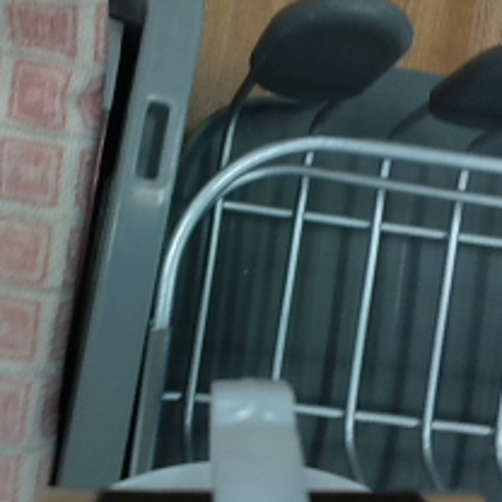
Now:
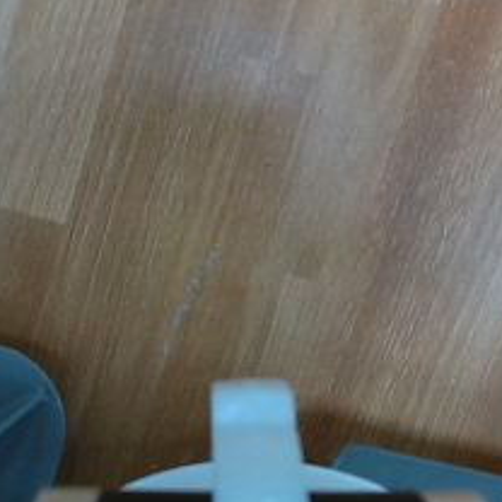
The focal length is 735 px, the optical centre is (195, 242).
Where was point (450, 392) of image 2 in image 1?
[413, 54]
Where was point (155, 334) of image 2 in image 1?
[215, 31]
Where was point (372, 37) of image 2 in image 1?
out of view
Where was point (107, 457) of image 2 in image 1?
[194, 119]
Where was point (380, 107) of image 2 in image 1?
out of view
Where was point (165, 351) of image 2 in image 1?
[223, 42]
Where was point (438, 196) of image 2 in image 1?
out of view
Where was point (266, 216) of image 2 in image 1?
out of view
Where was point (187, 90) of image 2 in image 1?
out of view
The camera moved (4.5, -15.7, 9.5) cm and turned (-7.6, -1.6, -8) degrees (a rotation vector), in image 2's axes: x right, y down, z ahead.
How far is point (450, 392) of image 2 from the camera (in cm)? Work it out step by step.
In image 1: (413, 54)
Lens distortion: small
Without the rotation = (413, 54) rotated by (7.6, 1.6, 8) degrees = (478, -20)
Disparity in y = -20 - 392 = -412 px
Pixels from centre = -20 - 242 = -262 px
Depth = (focal length · move down - pixels from centre · move ahead) / disparity = (735 · (-15.7) - (-262) · 9.5) / (-412) = (-11539.5 - (-2489)) / (-412) = -9050.5 / (-412) = 22.0 cm
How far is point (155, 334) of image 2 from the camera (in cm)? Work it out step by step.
In image 1: (215, 31)
Lens distortion: small
Without the rotation = (215, 31) rotated by (7.6, 1.6, 8) degrees = (275, -73)
Disparity in y = -73 - 334 = -407 px
Pixels from centre = -73 - 242 = -315 px
Depth = (focal length · move down - pixels from centre · move ahead) / disparity = (735 · (-15.7) - (-315) · 9.5) / (-407) = (-11539.5 - (-2992.5)) / (-407) = -8547 / (-407) = 21.0 cm
